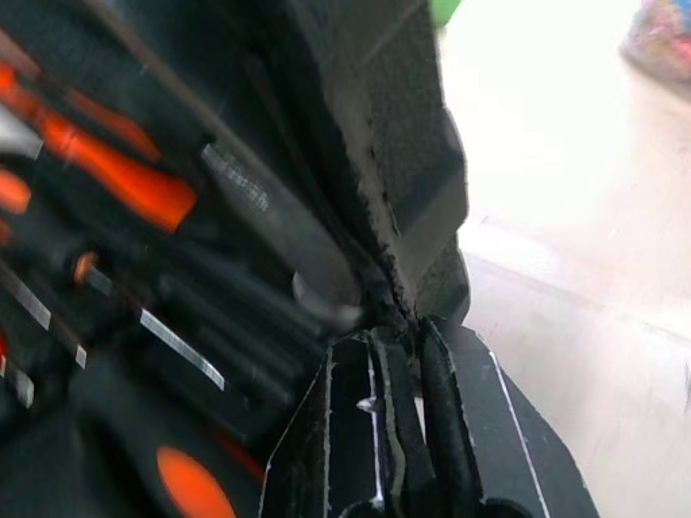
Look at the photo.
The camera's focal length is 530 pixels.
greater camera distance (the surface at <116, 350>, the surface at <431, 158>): The surface at <116, 350>.
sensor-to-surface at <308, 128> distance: 2.5 in.
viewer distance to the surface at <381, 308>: 3.5 in.
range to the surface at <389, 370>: 2.9 in.
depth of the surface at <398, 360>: 3.0 in.
